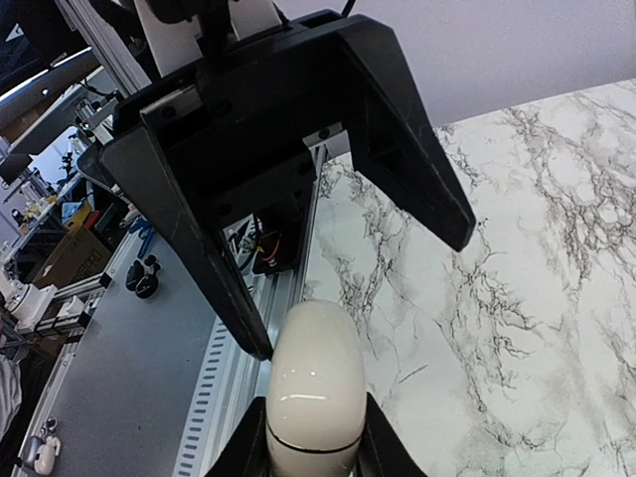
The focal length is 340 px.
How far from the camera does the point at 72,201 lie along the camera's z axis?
2.751 meters

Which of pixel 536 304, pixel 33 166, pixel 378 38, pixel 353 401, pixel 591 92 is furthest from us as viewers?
pixel 33 166

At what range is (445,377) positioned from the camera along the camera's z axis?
254 millimetres

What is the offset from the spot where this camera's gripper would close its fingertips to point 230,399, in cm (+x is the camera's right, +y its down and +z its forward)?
(-8.6, 12.2, 23.7)

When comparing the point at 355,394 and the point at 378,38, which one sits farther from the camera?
the point at 378,38

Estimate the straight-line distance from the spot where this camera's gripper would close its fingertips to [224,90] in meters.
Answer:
0.106

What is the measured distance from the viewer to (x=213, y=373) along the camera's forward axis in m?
0.369

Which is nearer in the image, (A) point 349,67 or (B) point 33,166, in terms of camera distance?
(A) point 349,67

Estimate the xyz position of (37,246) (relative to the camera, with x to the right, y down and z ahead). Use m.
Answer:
(-2.516, 0.098, 2.476)

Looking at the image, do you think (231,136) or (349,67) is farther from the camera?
(231,136)

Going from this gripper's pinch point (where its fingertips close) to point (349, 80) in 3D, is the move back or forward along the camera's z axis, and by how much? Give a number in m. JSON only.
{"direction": "forward", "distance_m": 0.026}

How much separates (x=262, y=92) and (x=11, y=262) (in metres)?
2.995

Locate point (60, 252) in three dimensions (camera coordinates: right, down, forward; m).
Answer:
(-1.875, 0.124, 2.107)

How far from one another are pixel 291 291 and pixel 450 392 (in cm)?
22.4

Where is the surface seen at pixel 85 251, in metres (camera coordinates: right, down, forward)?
(-1.727, 0.120, 2.262)

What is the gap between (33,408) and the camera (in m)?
0.550

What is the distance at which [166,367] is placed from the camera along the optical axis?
1.340 ft

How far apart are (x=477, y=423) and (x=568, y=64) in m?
0.637

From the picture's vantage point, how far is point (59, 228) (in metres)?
2.414

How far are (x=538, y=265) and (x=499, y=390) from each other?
0.427ft

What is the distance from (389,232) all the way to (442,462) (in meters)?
0.269

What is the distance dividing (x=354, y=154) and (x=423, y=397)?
20.9 centimetres

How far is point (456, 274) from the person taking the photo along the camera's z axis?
32.1cm

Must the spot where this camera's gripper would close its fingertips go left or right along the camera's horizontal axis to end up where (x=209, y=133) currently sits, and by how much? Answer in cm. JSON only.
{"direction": "left", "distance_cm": 4.1}

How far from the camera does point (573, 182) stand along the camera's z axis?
321 mm

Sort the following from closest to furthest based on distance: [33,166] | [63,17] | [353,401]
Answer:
[353,401]
[63,17]
[33,166]

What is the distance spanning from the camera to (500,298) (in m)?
0.279
